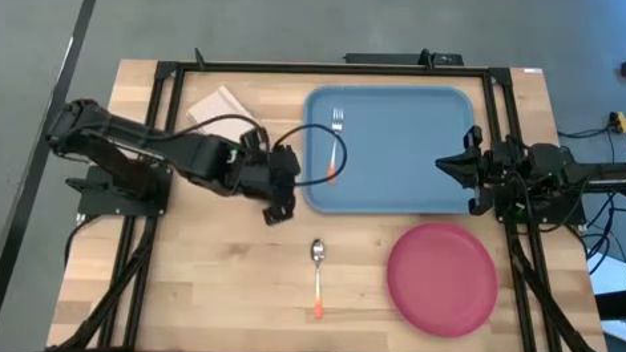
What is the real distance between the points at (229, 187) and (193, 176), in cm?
5.7
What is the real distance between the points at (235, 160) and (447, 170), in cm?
43.5
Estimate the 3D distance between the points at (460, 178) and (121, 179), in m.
0.702
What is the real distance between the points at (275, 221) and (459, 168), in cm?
37.9
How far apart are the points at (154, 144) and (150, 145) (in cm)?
0.6
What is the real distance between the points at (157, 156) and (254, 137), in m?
0.198
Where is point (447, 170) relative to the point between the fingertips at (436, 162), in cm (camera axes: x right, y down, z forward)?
2.1, 1.6, -0.4
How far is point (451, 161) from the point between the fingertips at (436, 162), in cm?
3.0
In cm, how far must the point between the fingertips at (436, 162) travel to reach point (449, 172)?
3.2
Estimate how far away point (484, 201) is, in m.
0.796
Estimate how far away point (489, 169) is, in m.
0.837
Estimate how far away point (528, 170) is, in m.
0.814
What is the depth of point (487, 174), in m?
0.839
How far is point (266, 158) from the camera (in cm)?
74.7
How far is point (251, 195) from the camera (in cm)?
66.4
